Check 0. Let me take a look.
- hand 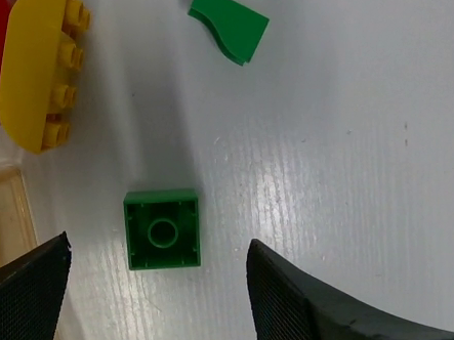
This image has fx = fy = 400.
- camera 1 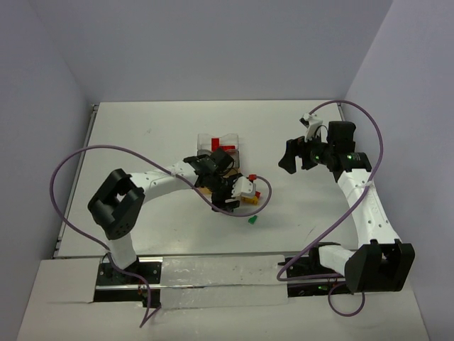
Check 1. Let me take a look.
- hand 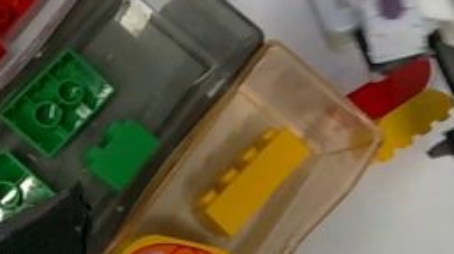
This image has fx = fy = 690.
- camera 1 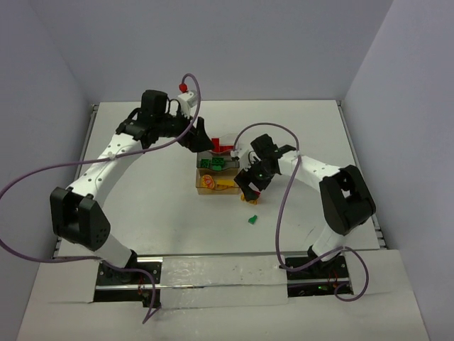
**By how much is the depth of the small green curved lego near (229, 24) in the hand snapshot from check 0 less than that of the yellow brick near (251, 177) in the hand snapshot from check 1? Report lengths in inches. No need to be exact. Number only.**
8

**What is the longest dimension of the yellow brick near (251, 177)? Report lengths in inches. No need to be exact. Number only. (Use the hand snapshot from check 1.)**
3

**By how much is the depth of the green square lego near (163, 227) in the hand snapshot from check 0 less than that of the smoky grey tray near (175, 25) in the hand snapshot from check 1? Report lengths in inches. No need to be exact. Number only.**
8

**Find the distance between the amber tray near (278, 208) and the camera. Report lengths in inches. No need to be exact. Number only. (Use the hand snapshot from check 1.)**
16

